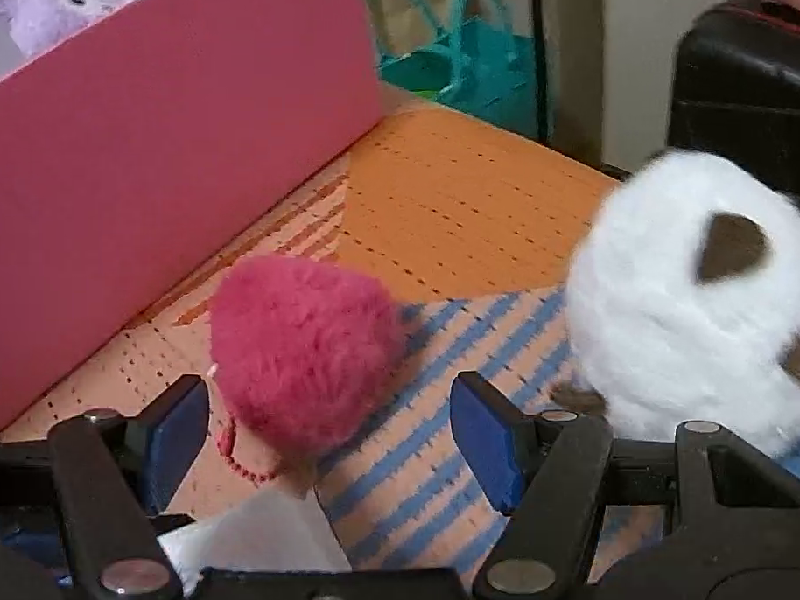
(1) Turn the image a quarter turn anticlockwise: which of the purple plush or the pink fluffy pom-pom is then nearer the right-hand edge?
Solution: the pink fluffy pom-pom
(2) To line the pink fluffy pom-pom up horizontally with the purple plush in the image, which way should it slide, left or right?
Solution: left
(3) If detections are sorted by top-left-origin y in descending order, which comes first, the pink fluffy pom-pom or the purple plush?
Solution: the pink fluffy pom-pom
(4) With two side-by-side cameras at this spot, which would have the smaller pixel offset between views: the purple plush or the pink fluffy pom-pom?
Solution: the purple plush
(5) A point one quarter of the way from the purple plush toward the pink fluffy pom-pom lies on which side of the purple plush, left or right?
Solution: right
